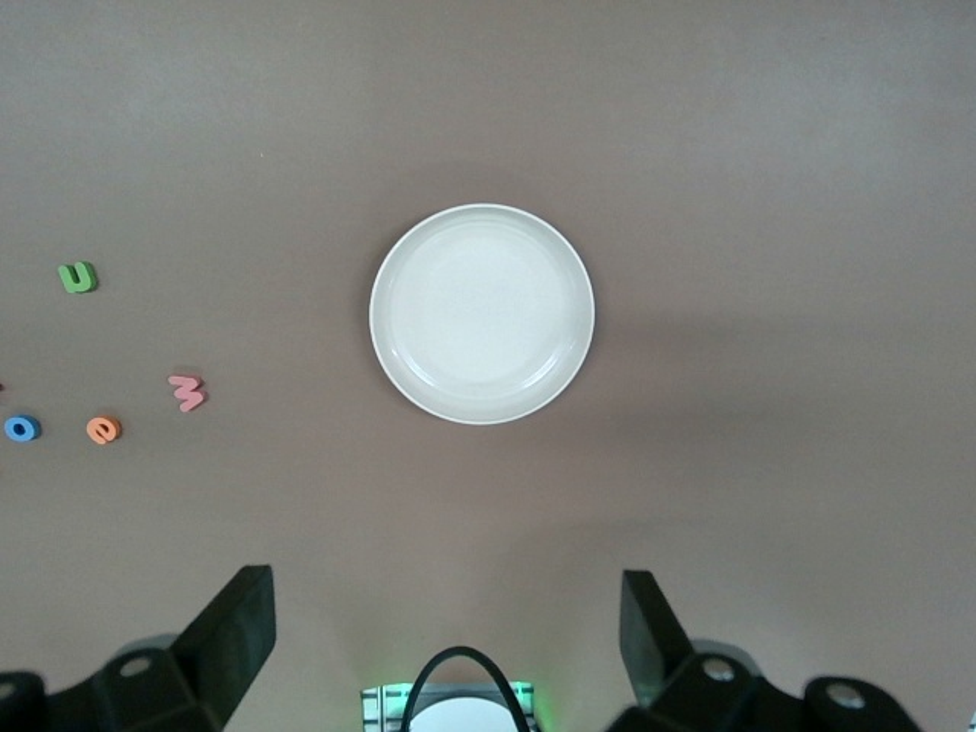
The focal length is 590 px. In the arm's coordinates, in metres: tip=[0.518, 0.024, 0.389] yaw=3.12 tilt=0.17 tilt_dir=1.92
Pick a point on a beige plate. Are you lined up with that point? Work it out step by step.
Beige plate: pixel (484, 314)
Going straight down, the gripper lands at: (448, 317)
Gap right in the picture ~ 0.032 m
Gap up in the picture ~ 0.002 m
Picture right, in the arm's axes = (cos(yaw), sin(yaw)) = (cos(3.12), sin(3.12)) = (-1.000, 0.022)
Picture up, in the arm's axes = (-sin(yaw), cos(yaw)) = (-0.022, -1.000)
Move = gap right * picture right + gap up * picture up = 0.032 * (-1.000, 0.022) + 0.002 * (-0.022, -1.000) = (-0.032, -0.001) m
New position = tip + move = (0.518, 0.024) + (-0.032, -0.001) = (0.486, 0.023) m
Distance to move = sqrt((-0.032)**2 + (-0.001)**2) = 0.032 m
Lined up (within 0.02 m)? 0.032 >= 0.02, so no
